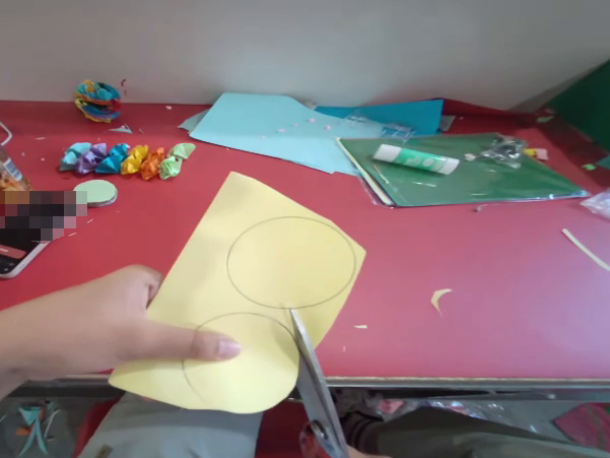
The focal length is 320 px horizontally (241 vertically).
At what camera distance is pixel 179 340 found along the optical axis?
0.424 feet

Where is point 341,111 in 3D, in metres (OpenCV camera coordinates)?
(0.059, -0.297, 0.701)

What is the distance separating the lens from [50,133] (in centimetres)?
46.1

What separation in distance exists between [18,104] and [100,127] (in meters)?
0.19

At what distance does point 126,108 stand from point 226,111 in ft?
0.66

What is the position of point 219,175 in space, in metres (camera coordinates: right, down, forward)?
(-0.131, -0.111, 0.491)

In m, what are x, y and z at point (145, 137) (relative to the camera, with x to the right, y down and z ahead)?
(-0.266, -0.209, 0.510)

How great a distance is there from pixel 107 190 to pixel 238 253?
0.33 metres

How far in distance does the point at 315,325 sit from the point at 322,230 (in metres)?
0.07

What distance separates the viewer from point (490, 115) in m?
0.80

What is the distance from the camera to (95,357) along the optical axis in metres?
0.11

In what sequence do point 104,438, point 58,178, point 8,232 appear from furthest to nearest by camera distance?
point 58,178 > point 8,232 > point 104,438

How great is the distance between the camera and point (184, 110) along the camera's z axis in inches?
23.63

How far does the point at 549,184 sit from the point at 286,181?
0.40 metres

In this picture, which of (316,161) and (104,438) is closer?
(104,438)

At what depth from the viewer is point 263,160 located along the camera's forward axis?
20.88 inches

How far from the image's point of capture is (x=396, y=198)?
52.3cm

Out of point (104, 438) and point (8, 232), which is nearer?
point (104, 438)

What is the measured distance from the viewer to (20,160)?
1.310ft

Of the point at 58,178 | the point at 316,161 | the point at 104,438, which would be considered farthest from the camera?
the point at 316,161

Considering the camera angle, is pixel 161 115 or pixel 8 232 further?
pixel 161 115

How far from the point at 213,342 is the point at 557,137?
2.770 ft

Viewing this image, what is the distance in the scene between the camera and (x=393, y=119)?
691 millimetres
